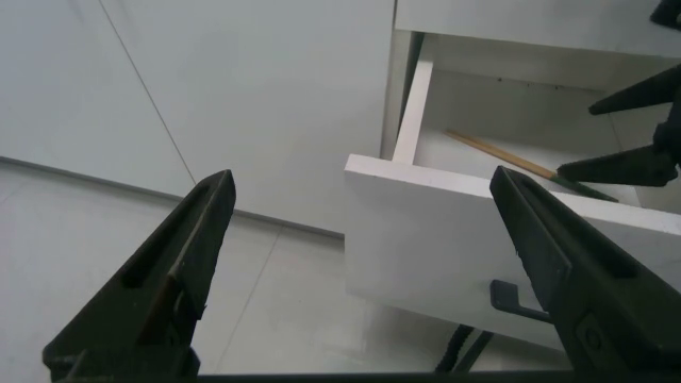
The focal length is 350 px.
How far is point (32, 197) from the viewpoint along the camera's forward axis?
0.795 m

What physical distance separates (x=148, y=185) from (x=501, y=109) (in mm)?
674

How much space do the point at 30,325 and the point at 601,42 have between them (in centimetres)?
92.9

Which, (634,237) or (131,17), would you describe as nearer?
(634,237)

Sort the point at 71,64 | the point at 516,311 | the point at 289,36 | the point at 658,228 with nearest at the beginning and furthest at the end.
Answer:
the point at 658,228 → the point at 516,311 → the point at 289,36 → the point at 71,64

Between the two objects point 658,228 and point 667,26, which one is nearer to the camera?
point 658,228

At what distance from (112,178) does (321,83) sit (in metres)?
0.568

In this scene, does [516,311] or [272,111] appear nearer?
[516,311]

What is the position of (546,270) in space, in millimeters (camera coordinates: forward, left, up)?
(92, -57, -20)

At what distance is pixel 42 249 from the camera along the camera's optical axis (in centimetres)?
71.4

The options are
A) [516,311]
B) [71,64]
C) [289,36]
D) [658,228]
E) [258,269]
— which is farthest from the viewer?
[258,269]

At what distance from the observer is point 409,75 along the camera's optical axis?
0.399 meters

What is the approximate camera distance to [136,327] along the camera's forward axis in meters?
0.066

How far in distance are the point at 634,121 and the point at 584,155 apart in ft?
0.251

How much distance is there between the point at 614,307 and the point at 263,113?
0.453 metres

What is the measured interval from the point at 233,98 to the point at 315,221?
0.268m

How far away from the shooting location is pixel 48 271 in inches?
26.94

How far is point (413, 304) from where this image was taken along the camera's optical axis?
34.8 centimetres

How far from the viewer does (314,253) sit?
687 mm

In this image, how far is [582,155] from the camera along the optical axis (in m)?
0.458

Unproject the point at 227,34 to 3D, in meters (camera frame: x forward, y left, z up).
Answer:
(0.396, 0.124, 0.186)

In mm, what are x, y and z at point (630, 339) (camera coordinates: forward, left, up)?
(65, -57, -28)

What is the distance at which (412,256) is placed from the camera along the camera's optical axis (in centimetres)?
28.5
